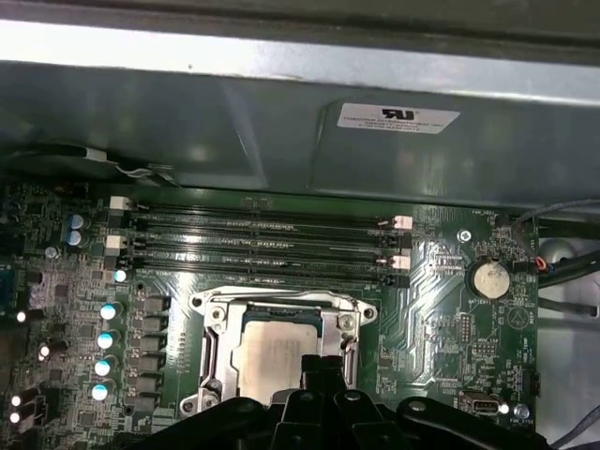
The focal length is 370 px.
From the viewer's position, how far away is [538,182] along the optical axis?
15.2 centimetres

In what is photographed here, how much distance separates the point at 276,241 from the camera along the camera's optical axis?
0.206m

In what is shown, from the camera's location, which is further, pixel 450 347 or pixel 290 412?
pixel 450 347

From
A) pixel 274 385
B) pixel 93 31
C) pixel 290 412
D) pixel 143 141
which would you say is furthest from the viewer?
pixel 274 385

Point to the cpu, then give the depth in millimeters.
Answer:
(274, 362), 194 millimeters

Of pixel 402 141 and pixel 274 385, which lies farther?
pixel 274 385

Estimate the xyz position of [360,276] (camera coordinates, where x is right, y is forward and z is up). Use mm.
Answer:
(34, 204, -26)

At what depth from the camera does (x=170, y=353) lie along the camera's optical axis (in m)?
0.200

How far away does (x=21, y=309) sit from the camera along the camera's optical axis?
20.0cm

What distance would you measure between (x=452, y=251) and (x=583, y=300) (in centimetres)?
9.5

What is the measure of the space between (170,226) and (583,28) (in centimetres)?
18.8

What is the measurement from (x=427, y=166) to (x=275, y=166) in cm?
6.2

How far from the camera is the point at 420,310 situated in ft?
0.675

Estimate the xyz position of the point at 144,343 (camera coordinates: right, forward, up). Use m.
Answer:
(-0.080, 0.194, -0.060)

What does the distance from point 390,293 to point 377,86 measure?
161mm

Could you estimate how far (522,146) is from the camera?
0.113 meters

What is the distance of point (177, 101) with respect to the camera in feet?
0.336

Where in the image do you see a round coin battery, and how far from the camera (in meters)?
[488, 277], 0.202 meters

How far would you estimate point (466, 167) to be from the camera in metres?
0.139
